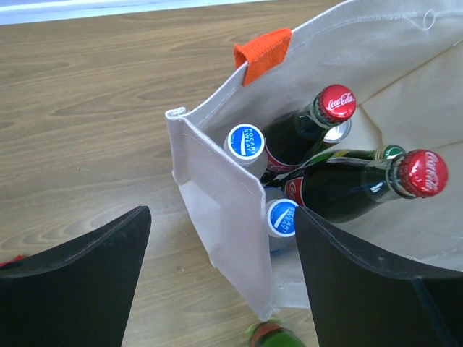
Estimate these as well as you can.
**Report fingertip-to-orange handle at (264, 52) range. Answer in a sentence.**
The distance from the fingertips to the orange handle at (264, 52) is 4.2 inches.

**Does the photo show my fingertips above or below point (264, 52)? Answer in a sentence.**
The fingertips appear below point (264, 52) in the photo.

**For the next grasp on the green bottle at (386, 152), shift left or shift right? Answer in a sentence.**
The side of the gripper that the green bottle at (386, 152) is on is the right.

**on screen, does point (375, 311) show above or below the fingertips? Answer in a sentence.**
In the photo, point (375, 311) is below the fingertips.

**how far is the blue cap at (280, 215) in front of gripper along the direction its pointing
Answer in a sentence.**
The axial distance from the jaws to the blue cap at (280, 215) is 1.4 inches.

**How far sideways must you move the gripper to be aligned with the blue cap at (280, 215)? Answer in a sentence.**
The TCP must translate sideways to align with the blue cap at (280, 215), by 1.7 inches right.

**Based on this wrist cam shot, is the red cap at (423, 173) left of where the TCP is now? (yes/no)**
No

